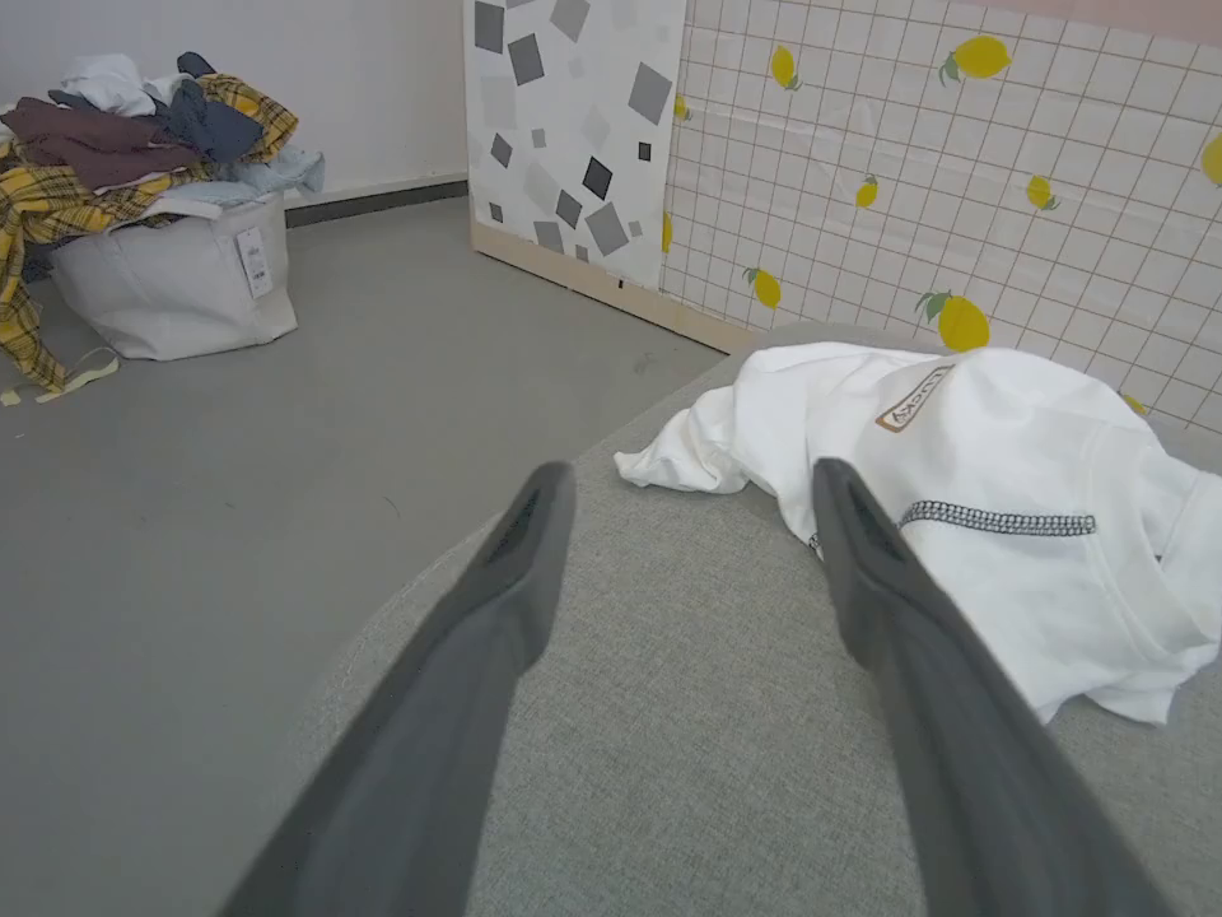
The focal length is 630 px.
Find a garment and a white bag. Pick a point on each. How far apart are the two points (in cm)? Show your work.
Garment: at (1074, 536), depth ≈ 23.8 cm
White bag: at (153, 284), depth ≈ 98.9 cm
Difference across the image ≈ 103.1 cm
Depth difference = 98.9 - 23.8 = 75.1 cm
Distance = √(difference across the image² + depth difference²) = √(103.1² + 75.1²) = 127.6 cm
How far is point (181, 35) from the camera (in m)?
1.255
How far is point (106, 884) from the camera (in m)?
0.467
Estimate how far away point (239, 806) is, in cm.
52.6
